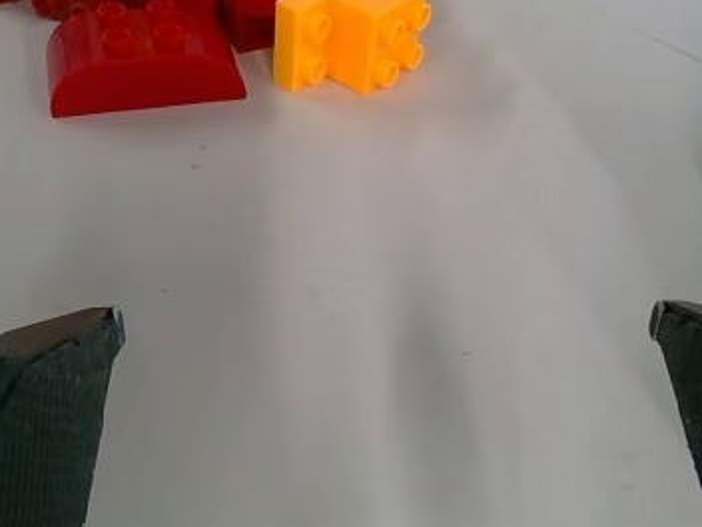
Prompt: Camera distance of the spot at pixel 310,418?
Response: About 182 millimeters.

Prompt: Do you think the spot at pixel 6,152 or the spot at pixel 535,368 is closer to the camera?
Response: The spot at pixel 535,368.

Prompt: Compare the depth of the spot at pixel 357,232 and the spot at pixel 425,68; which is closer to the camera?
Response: The spot at pixel 357,232.

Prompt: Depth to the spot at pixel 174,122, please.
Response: About 247 millimeters.

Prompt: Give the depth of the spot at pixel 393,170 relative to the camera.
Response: About 243 millimeters.

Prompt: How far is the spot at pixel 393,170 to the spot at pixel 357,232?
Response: About 30 millimeters.

